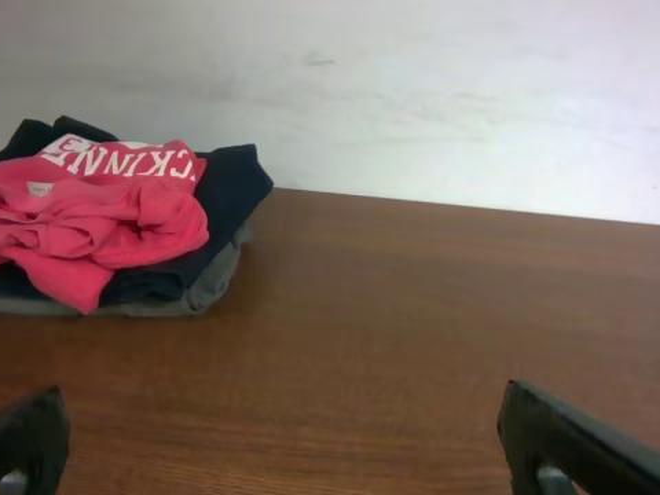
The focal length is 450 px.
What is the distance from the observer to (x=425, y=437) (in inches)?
11.32

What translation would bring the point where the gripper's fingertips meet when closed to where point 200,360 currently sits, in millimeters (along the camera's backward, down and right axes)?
(-224, 49, -85)

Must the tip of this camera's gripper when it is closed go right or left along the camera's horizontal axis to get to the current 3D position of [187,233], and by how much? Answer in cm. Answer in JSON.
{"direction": "left", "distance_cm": 9.7}

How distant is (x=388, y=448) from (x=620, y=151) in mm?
511

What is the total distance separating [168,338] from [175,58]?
1.229 ft

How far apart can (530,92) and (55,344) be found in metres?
0.565

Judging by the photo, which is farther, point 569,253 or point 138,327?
point 569,253

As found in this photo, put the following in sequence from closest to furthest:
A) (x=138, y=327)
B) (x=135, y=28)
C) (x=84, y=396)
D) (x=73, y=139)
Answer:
1. (x=84, y=396)
2. (x=138, y=327)
3. (x=73, y=139)
4. (x=135, y=28)

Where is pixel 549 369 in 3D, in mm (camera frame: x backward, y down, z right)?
(-357, 93, 166)

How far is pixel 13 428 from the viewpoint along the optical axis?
0.071 m

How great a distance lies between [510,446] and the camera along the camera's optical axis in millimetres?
96

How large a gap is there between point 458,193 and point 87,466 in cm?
53.0

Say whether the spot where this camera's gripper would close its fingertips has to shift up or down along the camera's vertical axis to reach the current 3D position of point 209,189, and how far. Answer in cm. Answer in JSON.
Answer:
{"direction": "up", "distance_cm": 8.9}

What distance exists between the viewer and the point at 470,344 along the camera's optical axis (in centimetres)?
37.1

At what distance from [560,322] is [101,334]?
15.25 inches

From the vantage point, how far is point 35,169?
35.4 centimetres

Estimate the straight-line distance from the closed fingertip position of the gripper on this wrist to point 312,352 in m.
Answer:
0.251

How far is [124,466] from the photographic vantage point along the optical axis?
0.796ft

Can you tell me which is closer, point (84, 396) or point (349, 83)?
point (84, 396)

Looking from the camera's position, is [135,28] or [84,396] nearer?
[84,396]

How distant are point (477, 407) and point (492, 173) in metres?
0.375

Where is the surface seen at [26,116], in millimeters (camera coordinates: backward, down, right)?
(-578, -183, -420)

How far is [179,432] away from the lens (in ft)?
0.874

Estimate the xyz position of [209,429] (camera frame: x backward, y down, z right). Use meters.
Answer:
(-0.271, 0.114, -0.075)

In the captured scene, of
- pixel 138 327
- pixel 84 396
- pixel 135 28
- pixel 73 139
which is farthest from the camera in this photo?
pixel 135 28

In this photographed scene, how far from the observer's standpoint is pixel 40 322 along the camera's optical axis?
33.1 cm

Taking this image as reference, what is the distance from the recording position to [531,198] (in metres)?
0.624
